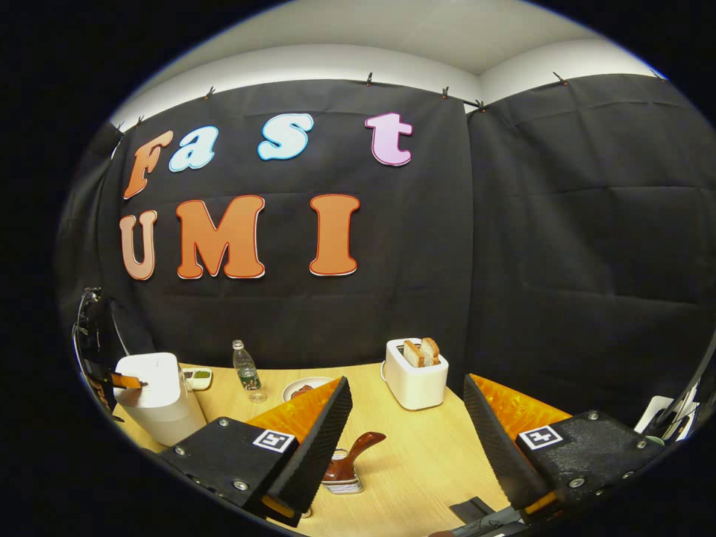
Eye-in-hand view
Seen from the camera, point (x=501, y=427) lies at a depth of 7cm.
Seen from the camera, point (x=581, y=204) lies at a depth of 46cm.
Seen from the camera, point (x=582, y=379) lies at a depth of 40cm.
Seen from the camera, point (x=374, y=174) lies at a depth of 80cm.
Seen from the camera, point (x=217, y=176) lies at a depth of 70cm.
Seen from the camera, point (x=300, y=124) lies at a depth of 73cm.
